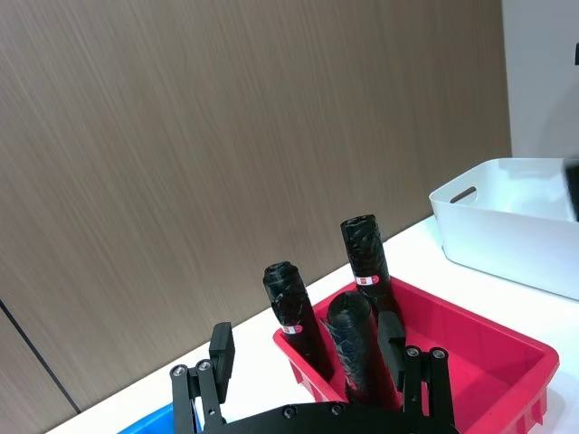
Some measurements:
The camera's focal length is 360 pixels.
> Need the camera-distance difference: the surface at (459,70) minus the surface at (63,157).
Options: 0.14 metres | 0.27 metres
0.27 metres
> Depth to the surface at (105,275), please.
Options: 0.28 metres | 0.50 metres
0.50 metres
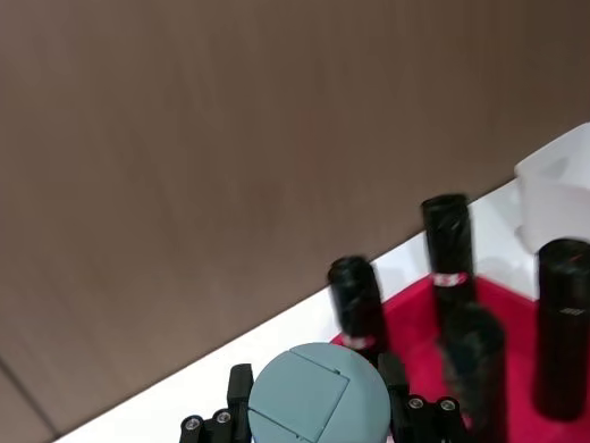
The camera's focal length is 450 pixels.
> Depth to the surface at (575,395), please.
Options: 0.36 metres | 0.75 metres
0.36 metres
